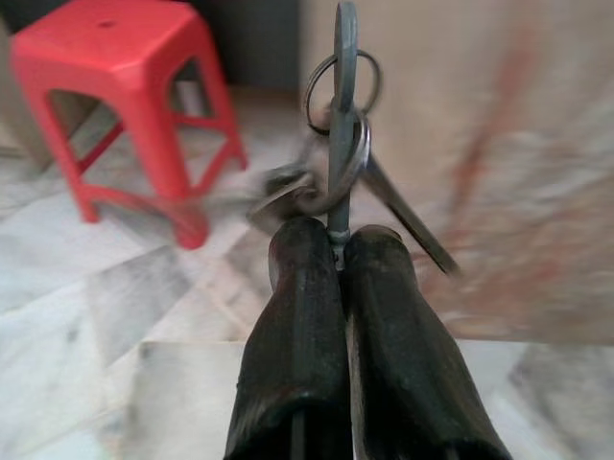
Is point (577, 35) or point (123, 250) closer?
point (577, 35)

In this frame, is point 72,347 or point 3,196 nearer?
point 72,347

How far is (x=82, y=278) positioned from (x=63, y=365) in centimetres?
19.7

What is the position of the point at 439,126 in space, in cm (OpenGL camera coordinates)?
(9.9, 7.8, -29.4)

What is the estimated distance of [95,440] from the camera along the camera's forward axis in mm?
686

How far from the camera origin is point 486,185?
1.098ft

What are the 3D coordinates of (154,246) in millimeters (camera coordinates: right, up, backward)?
(-370, -42, -931)

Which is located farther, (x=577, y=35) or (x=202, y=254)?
(x=202, y=254)

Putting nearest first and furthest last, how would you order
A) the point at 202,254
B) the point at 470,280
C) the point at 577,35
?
the point at 577,35 < the point at 470,280 < the point at 202,254

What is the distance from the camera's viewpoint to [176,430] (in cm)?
69.5

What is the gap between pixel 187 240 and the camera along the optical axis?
0.906 m

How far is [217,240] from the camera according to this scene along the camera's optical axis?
94.1 cm

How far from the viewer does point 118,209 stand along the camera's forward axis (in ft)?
3.282

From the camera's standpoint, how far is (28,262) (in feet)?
2.952

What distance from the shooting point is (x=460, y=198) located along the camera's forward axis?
348 mm

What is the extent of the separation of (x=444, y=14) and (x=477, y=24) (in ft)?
0.072

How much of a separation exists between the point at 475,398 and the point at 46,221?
3.720 feet

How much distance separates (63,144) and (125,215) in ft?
0.776

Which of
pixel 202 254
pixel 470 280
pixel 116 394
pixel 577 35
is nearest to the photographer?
pixel 577 35

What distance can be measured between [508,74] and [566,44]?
0.034 meters

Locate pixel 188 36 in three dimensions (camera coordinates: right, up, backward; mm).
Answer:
(-241, 384, -771)

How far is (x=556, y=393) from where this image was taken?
2.449 ft

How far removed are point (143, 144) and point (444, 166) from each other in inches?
23.90
